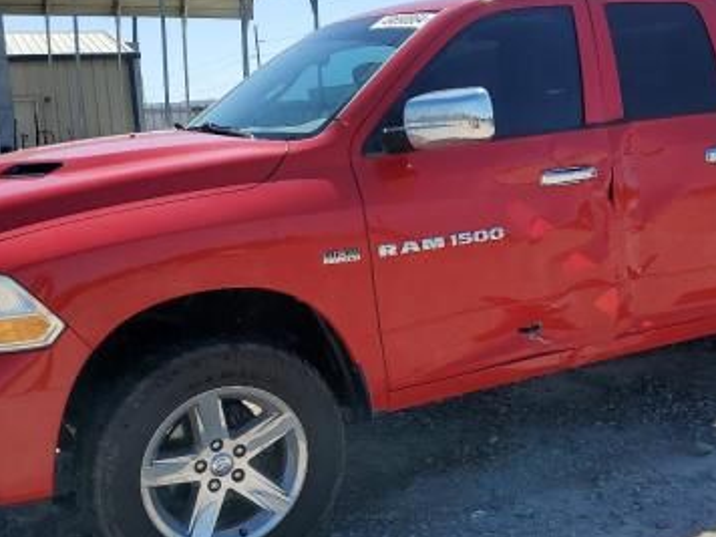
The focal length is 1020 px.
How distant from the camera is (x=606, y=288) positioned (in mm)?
4037

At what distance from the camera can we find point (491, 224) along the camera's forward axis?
12.3ft

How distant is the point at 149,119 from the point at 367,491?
18.7m

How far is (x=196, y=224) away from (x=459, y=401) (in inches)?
89.7

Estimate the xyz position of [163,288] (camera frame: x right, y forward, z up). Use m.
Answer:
(-0.60, 3.24, -0.06)

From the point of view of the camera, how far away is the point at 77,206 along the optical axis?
326 centimetres

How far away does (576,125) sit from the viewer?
3.99m

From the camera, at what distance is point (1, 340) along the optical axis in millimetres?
3105

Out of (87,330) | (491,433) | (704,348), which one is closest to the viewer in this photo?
(87,330)

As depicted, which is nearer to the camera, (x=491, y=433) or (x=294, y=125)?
(x=294, y=125)

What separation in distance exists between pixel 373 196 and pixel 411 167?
19 centimetres

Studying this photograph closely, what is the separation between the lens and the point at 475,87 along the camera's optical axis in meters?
3.83

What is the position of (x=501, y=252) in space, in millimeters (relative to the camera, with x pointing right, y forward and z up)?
(538, 3771, 61)

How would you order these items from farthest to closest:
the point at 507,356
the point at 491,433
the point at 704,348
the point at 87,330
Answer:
the point at 704,348 → the point at 491,433 → the point at 507,356 → the point at 87,330

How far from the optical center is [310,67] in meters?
4.36

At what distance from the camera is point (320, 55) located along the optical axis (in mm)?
4400

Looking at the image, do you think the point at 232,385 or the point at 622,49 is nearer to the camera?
the point at 232,385

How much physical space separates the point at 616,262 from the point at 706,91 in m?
0.94

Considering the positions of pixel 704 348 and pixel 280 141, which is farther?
pixel 704 348

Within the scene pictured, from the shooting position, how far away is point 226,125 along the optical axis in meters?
4.39

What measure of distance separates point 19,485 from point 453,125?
1.79 m

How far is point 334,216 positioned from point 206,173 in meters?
0.45

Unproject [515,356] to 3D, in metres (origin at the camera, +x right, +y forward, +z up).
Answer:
(0.61, 3.91, -0.34)
